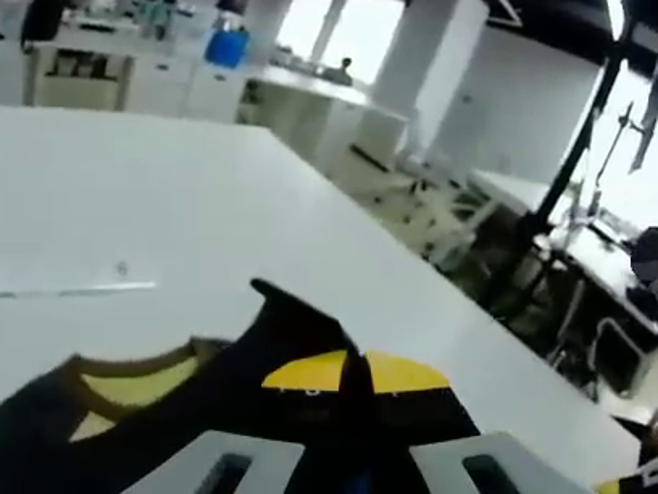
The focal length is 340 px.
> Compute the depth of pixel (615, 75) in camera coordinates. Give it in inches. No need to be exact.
Approximately 17 inches
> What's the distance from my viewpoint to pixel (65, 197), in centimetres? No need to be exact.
Approximately 37 centimetres
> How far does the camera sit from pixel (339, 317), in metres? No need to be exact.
Approximately 0.40 metres
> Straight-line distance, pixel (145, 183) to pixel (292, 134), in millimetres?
Approximately 2684 millimetres
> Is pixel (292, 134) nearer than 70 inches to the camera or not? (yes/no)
No
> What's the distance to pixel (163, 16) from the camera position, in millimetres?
Approximately 3898 millimetres
